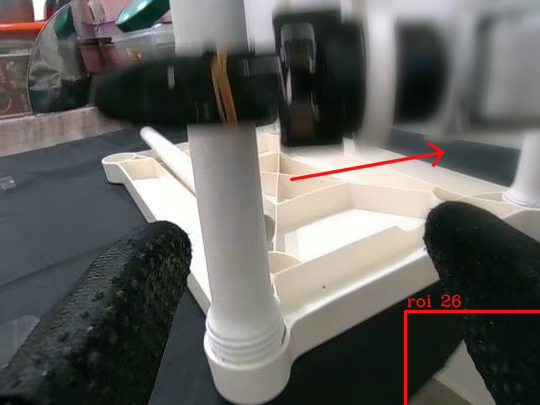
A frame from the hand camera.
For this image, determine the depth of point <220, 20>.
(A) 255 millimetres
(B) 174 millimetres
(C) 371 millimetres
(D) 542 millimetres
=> B
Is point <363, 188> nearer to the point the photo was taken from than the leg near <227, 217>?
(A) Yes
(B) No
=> B
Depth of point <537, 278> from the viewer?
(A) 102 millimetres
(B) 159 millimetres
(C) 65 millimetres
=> C
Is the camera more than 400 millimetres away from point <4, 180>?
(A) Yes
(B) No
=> A
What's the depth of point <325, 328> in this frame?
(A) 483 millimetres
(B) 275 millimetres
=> B
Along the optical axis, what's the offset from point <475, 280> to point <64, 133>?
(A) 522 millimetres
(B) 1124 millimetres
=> B
